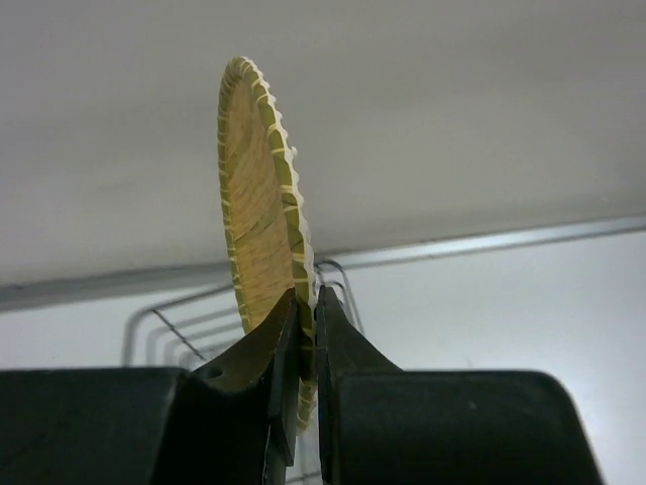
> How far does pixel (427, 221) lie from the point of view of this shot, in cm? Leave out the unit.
55.7
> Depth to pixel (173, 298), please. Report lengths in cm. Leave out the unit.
58.0
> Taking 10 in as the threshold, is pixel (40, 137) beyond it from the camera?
yes
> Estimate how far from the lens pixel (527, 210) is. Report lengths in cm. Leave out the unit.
54.5
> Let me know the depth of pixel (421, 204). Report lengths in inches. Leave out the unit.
21.0
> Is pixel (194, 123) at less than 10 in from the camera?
no
